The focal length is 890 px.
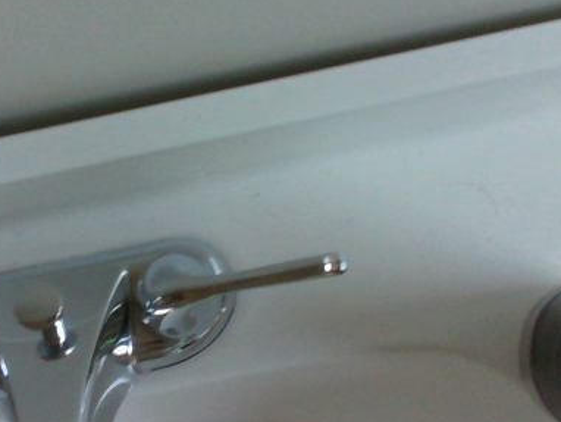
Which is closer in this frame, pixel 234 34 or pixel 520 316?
pixel 234 34

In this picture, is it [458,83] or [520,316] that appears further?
[520,316]

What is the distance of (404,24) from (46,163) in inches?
5.83

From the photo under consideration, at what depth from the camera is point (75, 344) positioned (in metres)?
0.348

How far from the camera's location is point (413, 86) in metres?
0.341

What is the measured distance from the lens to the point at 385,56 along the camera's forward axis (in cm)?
34.1

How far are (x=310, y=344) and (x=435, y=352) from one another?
0.174 feet

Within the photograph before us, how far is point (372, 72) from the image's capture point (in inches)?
13.40

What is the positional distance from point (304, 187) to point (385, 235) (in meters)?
0.041

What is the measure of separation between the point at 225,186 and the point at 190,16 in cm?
10.4

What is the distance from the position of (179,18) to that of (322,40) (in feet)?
0.204

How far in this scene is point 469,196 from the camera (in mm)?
397

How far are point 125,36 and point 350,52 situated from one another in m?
0.094

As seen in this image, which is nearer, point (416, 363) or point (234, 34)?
point (234, 34)

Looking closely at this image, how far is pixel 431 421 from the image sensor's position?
0.388 meters

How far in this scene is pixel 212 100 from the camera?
1.112 ft

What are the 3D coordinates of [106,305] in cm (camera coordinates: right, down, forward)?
(-7.0, 3.8, 35.9)

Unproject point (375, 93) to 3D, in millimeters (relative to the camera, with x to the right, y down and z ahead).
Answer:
(36, -45, 341)

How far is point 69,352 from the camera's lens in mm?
346

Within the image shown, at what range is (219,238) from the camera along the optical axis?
392 millimetres

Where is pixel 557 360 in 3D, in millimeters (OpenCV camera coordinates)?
(105, 57, 354)
